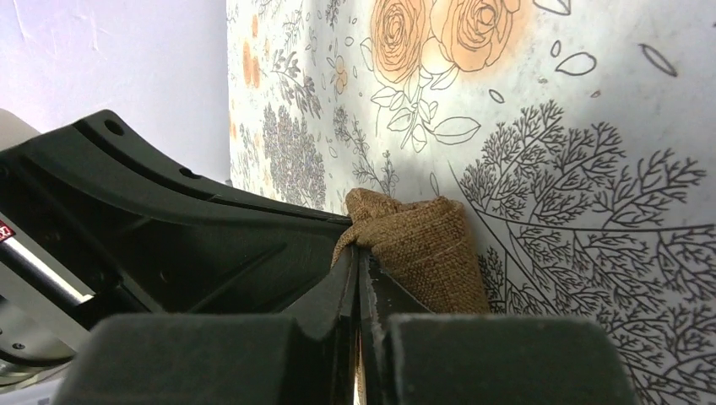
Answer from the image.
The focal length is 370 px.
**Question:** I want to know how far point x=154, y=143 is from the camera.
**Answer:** Close to 53.8 centimeters.

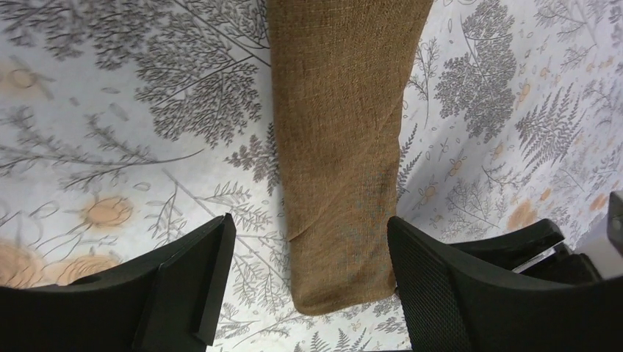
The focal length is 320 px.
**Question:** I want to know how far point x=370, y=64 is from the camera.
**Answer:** Close to 17.9 centimeters.

